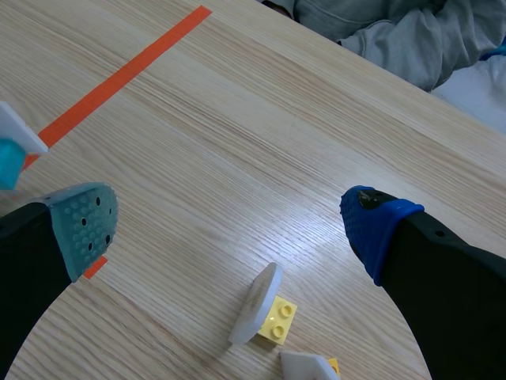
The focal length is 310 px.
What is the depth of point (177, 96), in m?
0.340
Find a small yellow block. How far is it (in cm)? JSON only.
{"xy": [277, 324], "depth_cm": 23.0}
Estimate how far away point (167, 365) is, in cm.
23.2
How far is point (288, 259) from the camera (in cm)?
28.3
